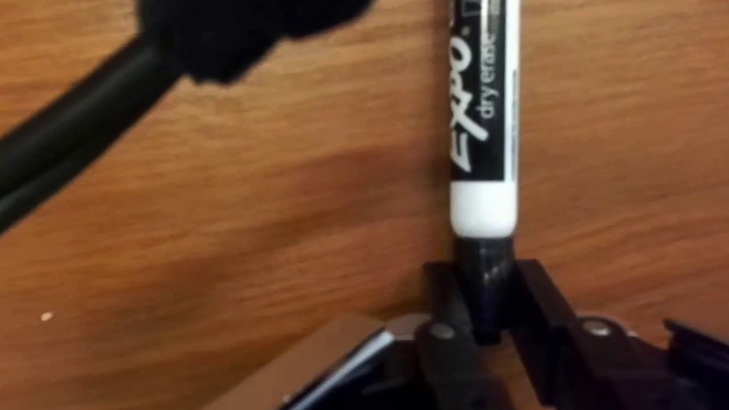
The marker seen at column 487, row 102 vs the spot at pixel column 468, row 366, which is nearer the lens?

The spot at pixel column 468, row 366.

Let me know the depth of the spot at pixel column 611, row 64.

0.173 m.

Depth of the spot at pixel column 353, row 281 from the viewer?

0.174 m.

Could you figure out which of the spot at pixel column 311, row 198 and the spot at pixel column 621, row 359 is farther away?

The spot at pixel column 311, row 198.

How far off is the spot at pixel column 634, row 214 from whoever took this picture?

0.175 m.

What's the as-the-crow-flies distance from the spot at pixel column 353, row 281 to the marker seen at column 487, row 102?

0.060 m.

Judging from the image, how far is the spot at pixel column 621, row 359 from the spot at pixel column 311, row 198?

0.090 m.

